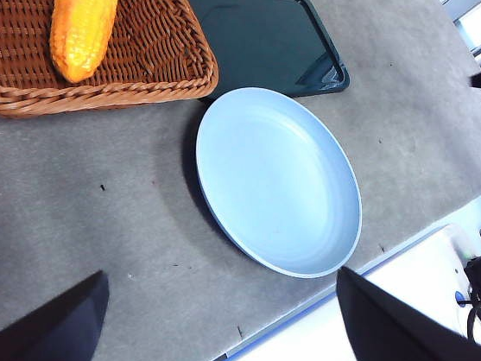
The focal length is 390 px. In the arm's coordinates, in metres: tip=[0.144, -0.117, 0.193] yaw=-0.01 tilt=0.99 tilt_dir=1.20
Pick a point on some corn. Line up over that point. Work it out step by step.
Corn: at (83, 22)
Where the gripper would land: (96, 357)
Offset right in the image ≈ -0.061 m
Offset up in the image ≈ 0.215 m
Image right, in the arm's axes = (cos(yaw), sin(yaw)) = (cos(-0.01), sin(-0.01)) = (1.000, -0.010)
Image up, in the arm's axes = (-sin(yaw), cos(yaw)) = (0.010, 1.000)
Move = offset right × image right + offset up × image up = -0.061 × (1.000, -0.010) + 0.215 × (0.010, 1.000) = (-0.059, 0.216) m
New position = tip + move = (0.144, -0.117) + (-0.059, 0.216) = (0.085, 0.099) m
Length of the move = √((-0.059)² + 0.216²) = 0.224 m
Lined up before moving (within 0.02 m)? 0.224 ≥ 0.02, so no
